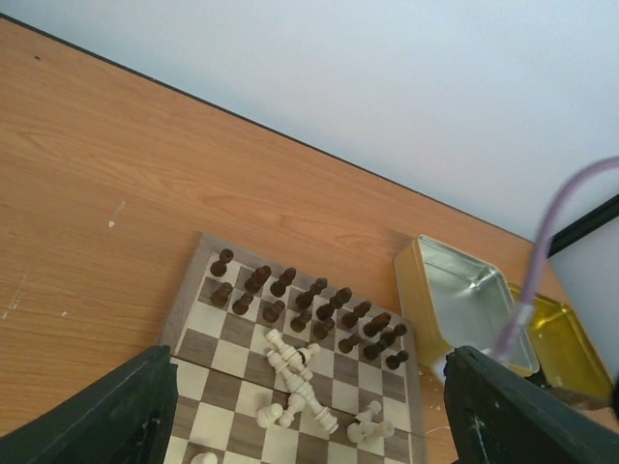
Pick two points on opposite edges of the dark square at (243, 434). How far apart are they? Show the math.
Actual size ≈ 3.0 cm
Edges: (230, 432), (264, 439)
Apparent size = √((264 − 230)² + (439 − 432)²) = 35 px
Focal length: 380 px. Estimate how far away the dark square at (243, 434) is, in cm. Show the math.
Depth = focal length × actual size / apparent size = 380 × 3.0 / 35 = 32.6 cm
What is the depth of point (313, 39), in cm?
56.6
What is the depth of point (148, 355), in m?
0.087
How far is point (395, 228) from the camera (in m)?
0.651
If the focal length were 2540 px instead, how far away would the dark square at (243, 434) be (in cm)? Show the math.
Depth = focal length × actual size / apparent size = 2540 × 3.0 / 35 = 217.7 cm
